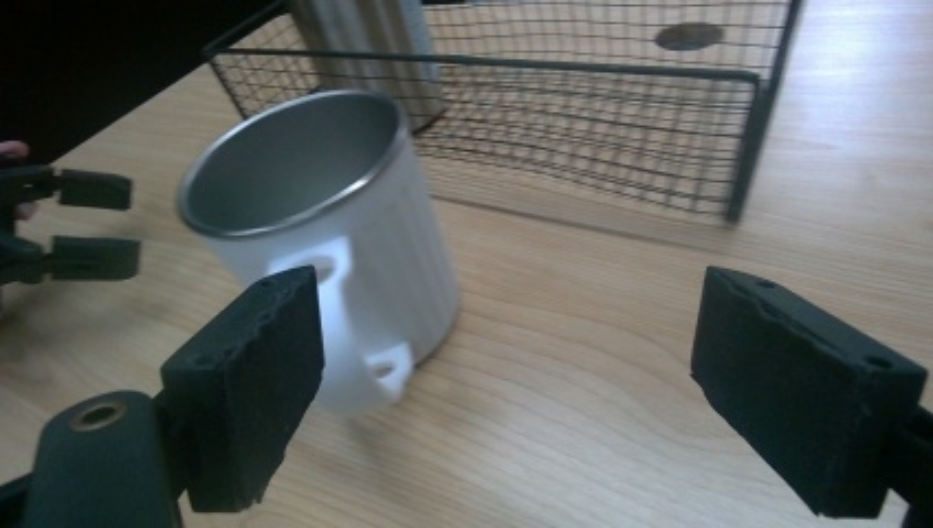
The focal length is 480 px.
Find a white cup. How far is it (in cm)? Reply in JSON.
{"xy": [331, 240], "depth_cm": 14.9}
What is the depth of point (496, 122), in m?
0.345
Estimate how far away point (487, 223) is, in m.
0.276
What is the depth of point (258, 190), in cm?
20.2
